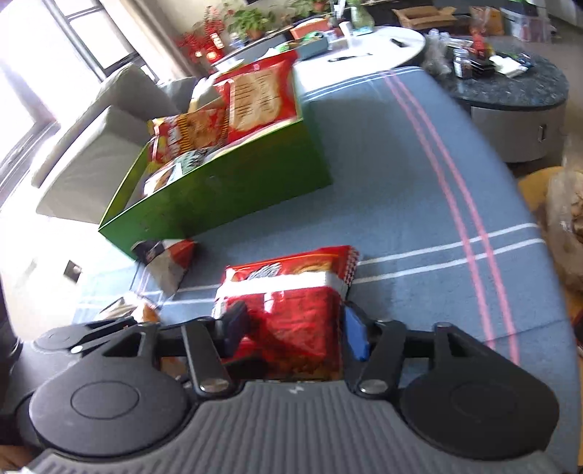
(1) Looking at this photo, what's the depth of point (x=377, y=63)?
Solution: The depth is 59.1 centimeters.
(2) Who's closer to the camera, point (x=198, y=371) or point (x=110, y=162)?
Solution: Point (x=198, y=371), it seems.
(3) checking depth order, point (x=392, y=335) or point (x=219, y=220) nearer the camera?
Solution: Point (x=392, y=335), by the look of it.
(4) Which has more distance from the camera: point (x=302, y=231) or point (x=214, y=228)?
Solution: point (x=214, y=228)
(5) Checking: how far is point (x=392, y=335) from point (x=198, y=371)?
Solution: They're about 6.1 centimeters apart.
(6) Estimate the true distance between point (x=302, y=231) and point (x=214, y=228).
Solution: Estimated: 10.5 centimeters.
